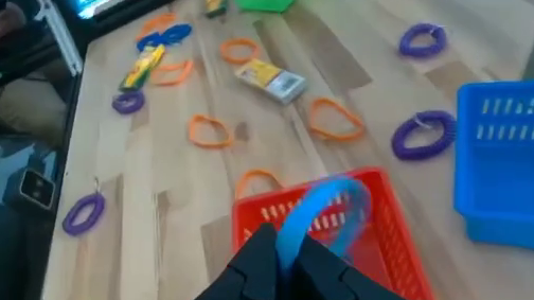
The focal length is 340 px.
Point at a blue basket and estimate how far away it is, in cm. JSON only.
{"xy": [520, 117], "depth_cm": 25.1}
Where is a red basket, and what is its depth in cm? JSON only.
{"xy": [384, 254], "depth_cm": 25.3}
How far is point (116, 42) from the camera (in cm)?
65.7
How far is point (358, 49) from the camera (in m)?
0.407
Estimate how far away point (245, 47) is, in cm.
49.4
